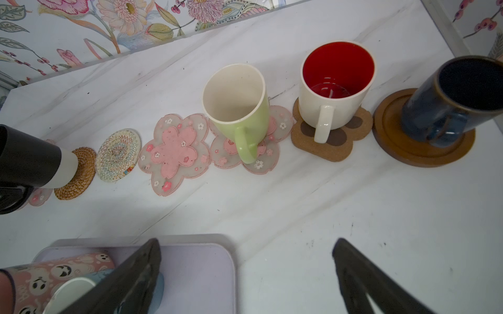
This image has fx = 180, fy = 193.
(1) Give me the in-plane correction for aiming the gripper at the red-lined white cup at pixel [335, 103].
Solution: You'd go 10.7cm to the right and 3.9cm up.
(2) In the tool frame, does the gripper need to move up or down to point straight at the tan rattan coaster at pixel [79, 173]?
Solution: To aim directly at the tan rattan coaster at pixel [79, 173], the end effector must shift, in its own frame, down.
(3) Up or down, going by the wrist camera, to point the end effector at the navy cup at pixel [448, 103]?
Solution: Camera frame says up.
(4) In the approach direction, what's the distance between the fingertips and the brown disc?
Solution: Estimated 13.4cm.
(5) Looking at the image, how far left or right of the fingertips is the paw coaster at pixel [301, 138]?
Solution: About 9.3cm to the right, I think.
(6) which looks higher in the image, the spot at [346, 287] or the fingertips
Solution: The fingertips are higher in the image.
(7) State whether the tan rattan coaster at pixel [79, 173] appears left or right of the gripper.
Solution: My answer: left.
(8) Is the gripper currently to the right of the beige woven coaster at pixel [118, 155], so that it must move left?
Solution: yes
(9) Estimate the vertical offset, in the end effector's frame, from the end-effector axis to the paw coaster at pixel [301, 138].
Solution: For the arm to point straight at the paw coaster at pixel [301, 138], its up/down shift in the gripper's own frame is 2.4cm down.
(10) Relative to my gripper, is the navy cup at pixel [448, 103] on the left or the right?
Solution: Should be right.
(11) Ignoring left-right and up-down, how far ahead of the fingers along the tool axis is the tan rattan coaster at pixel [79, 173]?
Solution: About 24.9cm along the axis.
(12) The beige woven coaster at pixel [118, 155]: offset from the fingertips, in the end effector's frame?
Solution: Go 25.3cm to the left, 8.6cm down and 25.6cm forward.
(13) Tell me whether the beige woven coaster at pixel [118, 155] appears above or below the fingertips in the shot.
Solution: The beige woven coaster at pixel [118, 155] appears above the fingertips in the shot.
